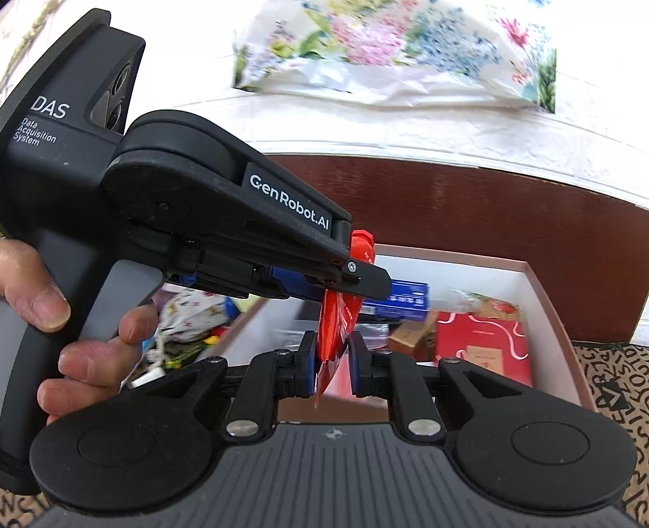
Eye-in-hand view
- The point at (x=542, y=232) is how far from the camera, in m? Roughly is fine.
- Roughly 0.34 m.
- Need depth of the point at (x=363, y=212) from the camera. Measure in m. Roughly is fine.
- Approximately 0.42 m.
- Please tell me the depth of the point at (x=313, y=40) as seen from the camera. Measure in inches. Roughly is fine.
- Roughly 14 in from the viewpoint.
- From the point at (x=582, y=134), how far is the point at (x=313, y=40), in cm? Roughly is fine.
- I'd say 41 cm.
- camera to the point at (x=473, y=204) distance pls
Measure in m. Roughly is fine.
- Looks like 0.37 m.
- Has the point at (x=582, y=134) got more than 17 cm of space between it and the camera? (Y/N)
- Y.
